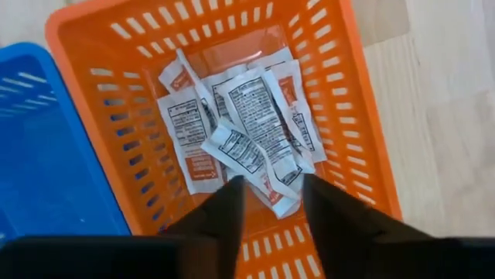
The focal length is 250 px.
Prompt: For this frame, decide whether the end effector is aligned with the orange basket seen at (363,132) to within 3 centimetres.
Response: No

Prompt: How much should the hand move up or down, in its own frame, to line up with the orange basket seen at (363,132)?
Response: 2.0 centimetres up

